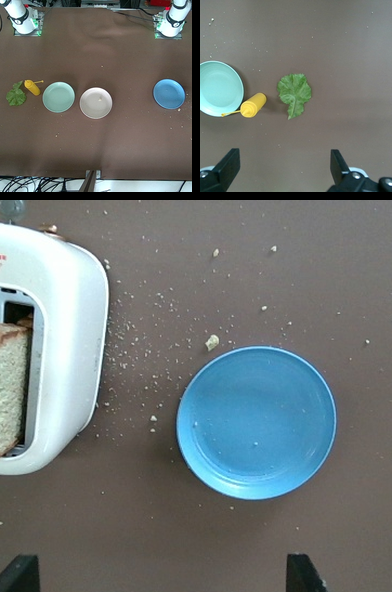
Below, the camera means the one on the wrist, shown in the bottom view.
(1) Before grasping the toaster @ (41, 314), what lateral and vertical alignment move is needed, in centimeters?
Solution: left: 11.4, then up: 12.1
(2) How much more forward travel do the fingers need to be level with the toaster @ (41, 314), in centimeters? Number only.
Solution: 19.5
